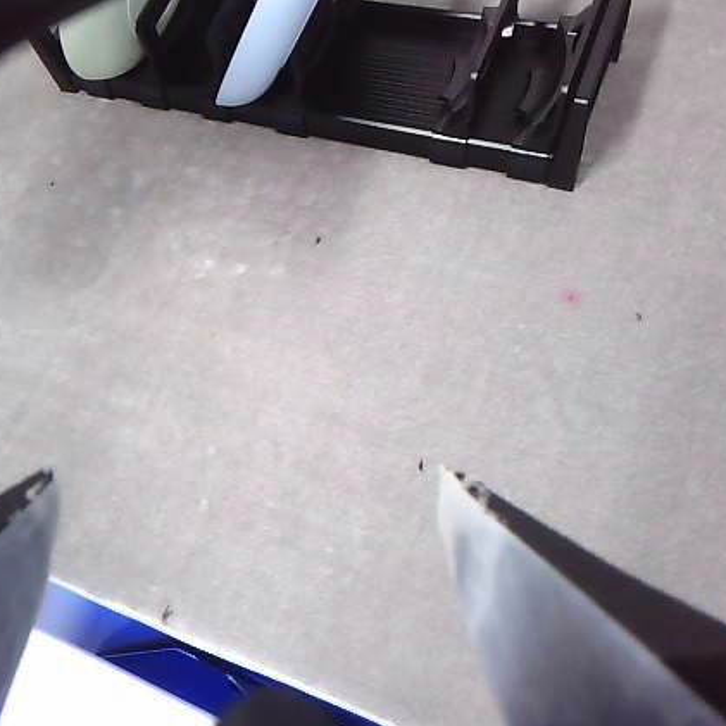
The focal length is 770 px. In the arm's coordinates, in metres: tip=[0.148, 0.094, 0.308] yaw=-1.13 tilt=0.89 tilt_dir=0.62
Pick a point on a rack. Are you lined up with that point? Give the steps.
Rack: pixel (475, 114)
Spot straight below the gripper: (387, 669)
Error right in the picture ≈ 0.081 m
Error up in the picture ≈ 0.329 m
Picture right, in the arm's axes = (cos(yaw), sin(yaw)) = (cos(-1.13), sin(-1.13)) = (0.427, -0.904)
Picture up, in the arm's axes = (-sin(yaw), cos(yaw)) = (0.904, 0.427)
Move = error right × picture right + error up × picture up = 0.081 × (0.427, -0.904) + 0.329 × (0.904, 0.427) = (0.332, 0.067) m
New position = tip + move = (0.148, 0.094) + (0.332, 0.067) = (0.480, 0.161) m
Length of the move = √(0.332² + 0.067²) = 0.339 m
Lined up (within 0.02 m)? 0.339 ≥ 0.02, so no
